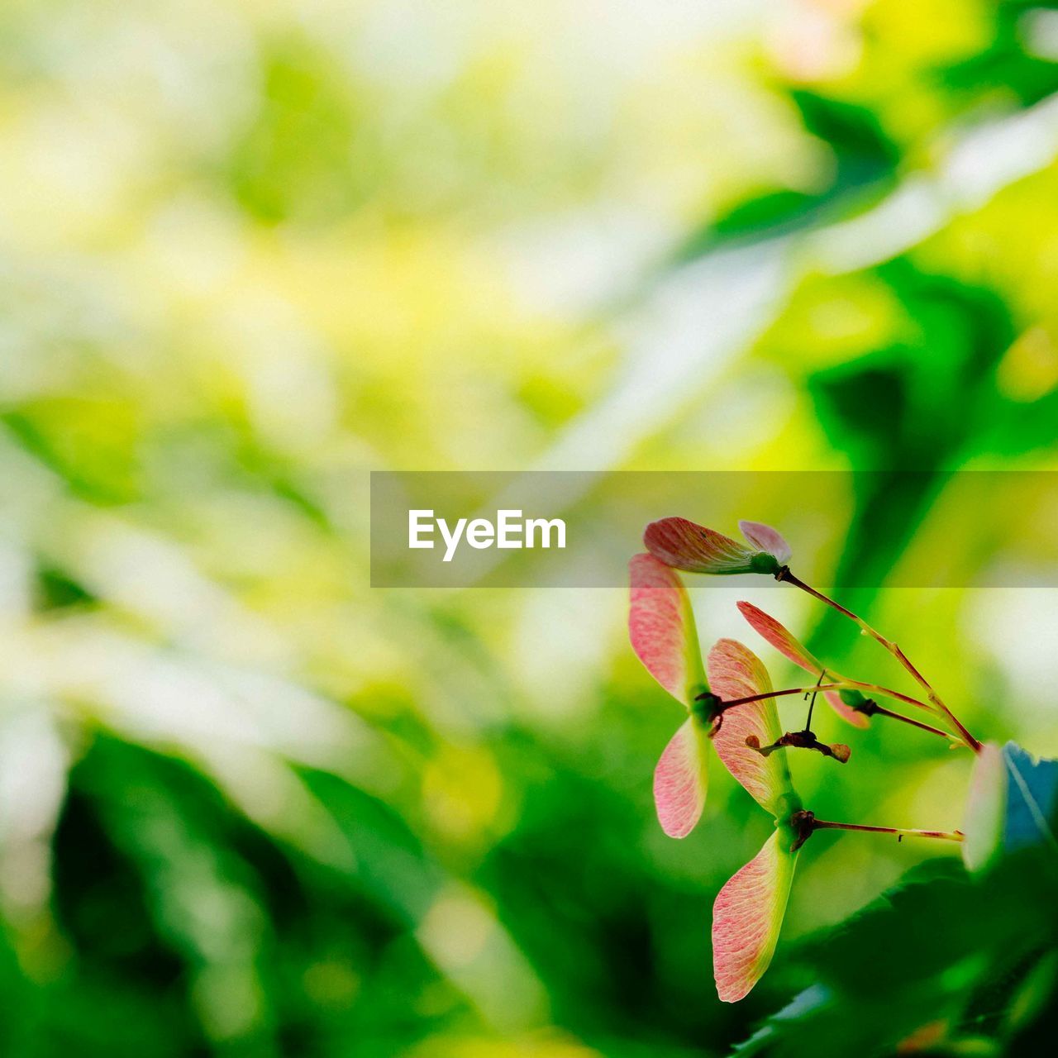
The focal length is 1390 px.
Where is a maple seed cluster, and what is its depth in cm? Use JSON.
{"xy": [751, 725], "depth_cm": 11.6}
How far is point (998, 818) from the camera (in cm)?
9.0
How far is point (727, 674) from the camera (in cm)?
11.7
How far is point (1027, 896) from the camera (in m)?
0.08
